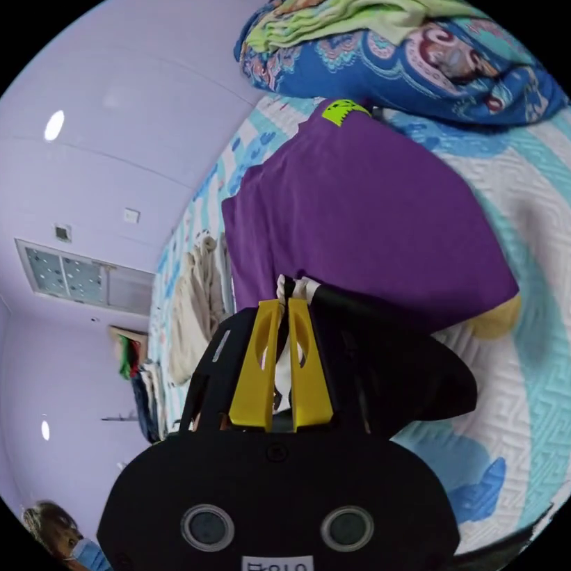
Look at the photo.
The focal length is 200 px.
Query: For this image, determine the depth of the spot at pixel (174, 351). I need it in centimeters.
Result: 37.2 centimeters from the camera.
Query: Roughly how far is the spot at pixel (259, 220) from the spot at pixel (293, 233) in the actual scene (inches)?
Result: I get 2.7 inches.
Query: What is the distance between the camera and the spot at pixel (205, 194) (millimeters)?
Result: About 717 millimeters from the camera.
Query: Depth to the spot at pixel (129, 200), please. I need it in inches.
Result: It's 30.8 inches away.
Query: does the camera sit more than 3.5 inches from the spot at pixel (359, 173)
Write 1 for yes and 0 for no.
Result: 1
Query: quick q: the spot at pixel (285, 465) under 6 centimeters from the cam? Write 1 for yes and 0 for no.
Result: 1
